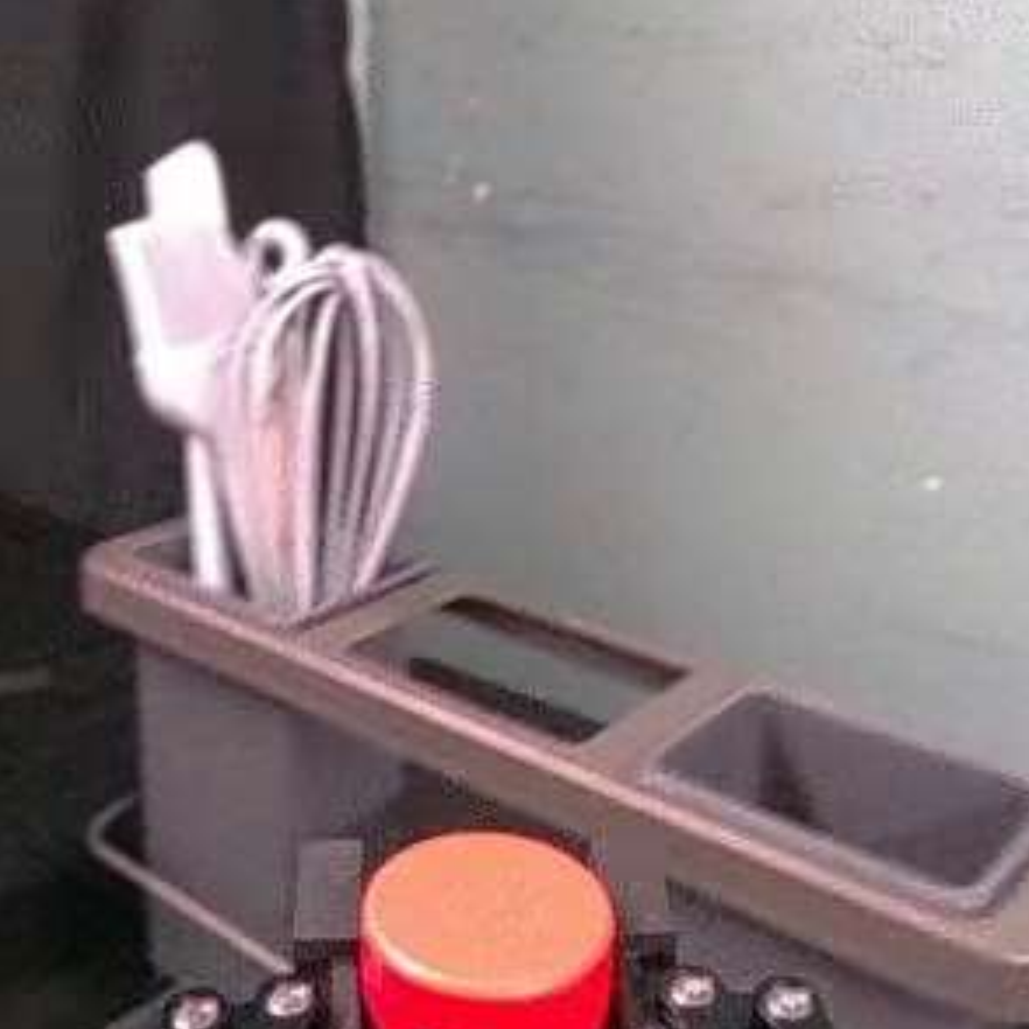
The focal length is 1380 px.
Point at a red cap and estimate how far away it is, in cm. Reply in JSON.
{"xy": [488, 957], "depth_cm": 13.3}
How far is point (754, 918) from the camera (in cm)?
24.3
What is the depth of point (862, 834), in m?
0.272
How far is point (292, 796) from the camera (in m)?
0.324
